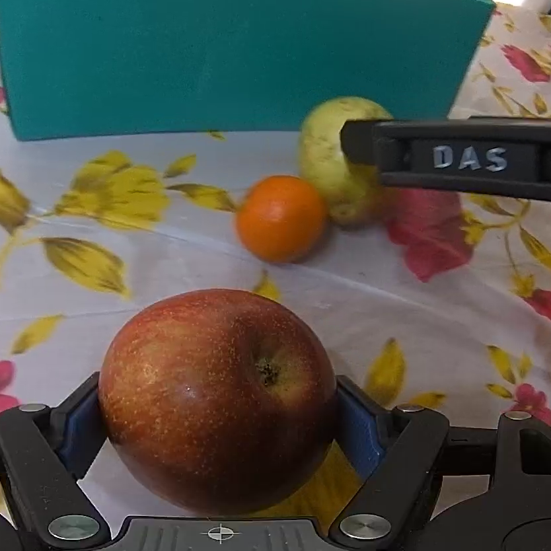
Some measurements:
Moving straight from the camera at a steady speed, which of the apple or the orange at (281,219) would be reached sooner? the apple
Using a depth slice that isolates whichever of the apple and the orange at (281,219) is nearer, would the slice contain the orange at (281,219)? no
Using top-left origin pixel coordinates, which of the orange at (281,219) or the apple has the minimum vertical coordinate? the orange
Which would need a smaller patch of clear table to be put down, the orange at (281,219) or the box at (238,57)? the orange
